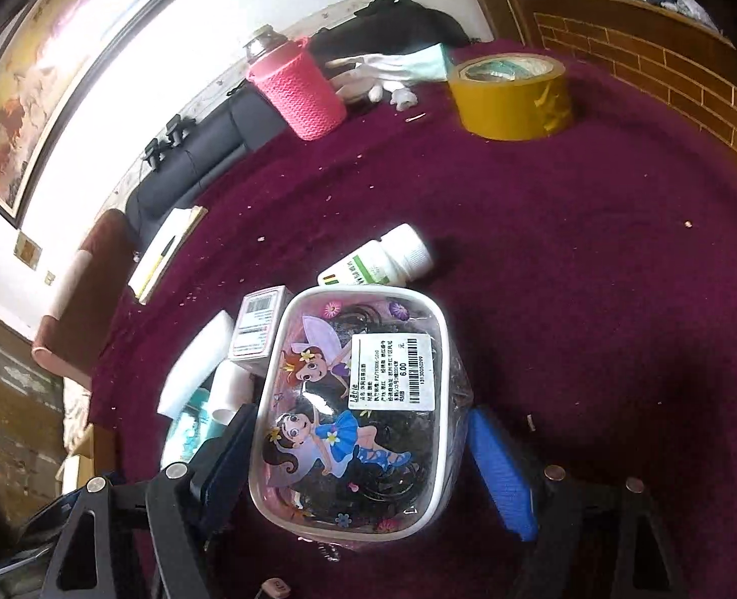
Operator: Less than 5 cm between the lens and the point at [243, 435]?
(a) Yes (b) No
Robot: b
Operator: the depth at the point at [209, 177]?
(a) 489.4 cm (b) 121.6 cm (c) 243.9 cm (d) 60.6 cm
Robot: b
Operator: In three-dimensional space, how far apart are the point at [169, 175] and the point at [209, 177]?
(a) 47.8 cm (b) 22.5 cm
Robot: b
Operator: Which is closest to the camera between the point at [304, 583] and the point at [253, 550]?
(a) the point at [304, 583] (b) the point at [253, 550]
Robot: a
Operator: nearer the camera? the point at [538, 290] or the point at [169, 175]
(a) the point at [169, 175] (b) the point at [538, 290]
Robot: b
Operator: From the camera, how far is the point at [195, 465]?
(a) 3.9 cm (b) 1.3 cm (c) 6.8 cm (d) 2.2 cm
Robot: c
